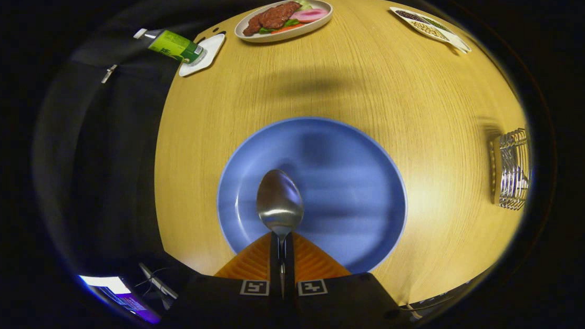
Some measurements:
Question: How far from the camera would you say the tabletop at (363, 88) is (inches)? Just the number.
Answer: 6.7

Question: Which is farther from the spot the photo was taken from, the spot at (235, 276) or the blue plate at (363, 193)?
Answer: blue plate at (363, 193)

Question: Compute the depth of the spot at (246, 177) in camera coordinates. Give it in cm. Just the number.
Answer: 20.4

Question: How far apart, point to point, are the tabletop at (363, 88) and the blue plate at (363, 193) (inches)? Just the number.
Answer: 5.3

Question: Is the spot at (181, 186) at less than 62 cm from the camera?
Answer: Yes.

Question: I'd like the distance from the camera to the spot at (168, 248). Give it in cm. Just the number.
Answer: 30.5

